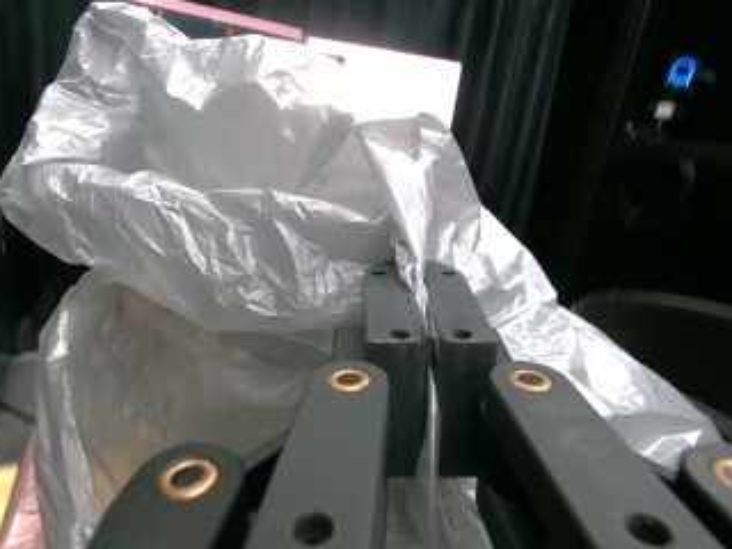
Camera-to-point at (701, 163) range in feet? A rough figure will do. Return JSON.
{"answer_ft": 4}
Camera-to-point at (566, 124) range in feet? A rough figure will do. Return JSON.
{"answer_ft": 5}
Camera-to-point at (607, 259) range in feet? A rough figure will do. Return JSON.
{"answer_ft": 5}
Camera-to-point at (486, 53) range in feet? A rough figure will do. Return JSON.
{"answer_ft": 7}
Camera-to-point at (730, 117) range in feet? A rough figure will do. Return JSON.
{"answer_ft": 4}
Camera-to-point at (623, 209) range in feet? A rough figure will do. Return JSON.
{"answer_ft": 5}
